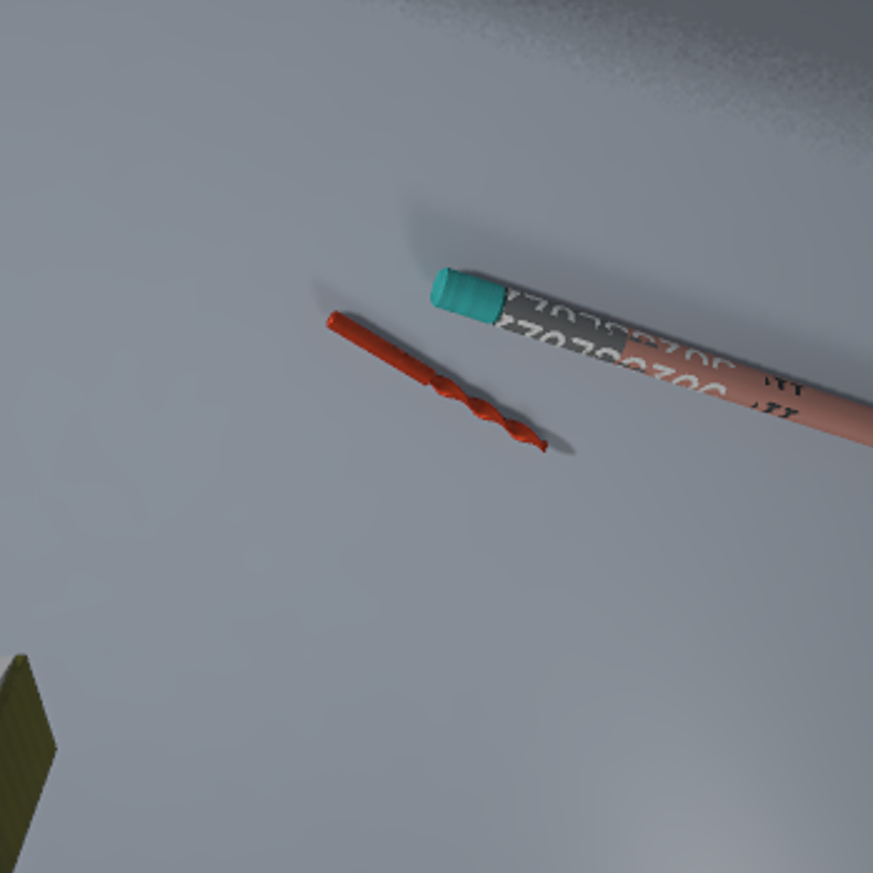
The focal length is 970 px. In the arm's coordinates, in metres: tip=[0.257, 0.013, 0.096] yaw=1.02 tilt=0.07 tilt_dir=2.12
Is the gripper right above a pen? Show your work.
Pen: at (709, 373)
Spot straight below the gripper: (428, 315)
Offset right in the image ≈ 0.057 m
Offset up in the image ≈ -0.012 m
Image right, in the arm's axes = (cos(yaw), sin(yaw)) = (cos(1.02), sin(1.02)) = (0.523, 0.852)
Image up, in the arm's axes = (-sin(yaw), cos(yaw)) = (-0.852, 0.523)
Move = offset right × image right + offset up × image up = 0.057 × (0.523, 0.852) + (-0.012) × (-0.852, 0.523) = (0.040, 0.042) m
New position = tip + move = (0.257, 0.013) + (0.040, 0.042) = (0.297, 0.055) m
Length of the move = √(0.040² + 0.042²) = 0.058 m
Lined up (within 0.02 m)? 0.058 ≥ 0.02, so no
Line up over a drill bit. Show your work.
Drill bit: at (426, 376)
Spot straight below the gripper: (428, 315)
Offset right in the image ≈ -0.001 m
Offset up in the image ≈ -0.012 m
Image right, in the arm's axes = (cos(yaw), sin(yaw)) = (cos(1.02), sin(1.02)) = (0.523, 0.852)
Image up, in the arm's axes = (-sin(yaw), cos(yaw)) = (-0.852, 0.523)
Move = offset right × image right + offset up × image up = -0.001 × (0.523, 0.852) + (-0.012) × (-0.852, 0.523) = (0.010, -0.007) m
New position = tip + move = (0.257, 0.013) + (0.010, -0.007) = (0.267, 0.006) m
Length of the move = √(0.010² + (-0.007)²) = 0.012 m
Lined up to begin with (within 0.02 m)? 0.012 < 0.02, so yes
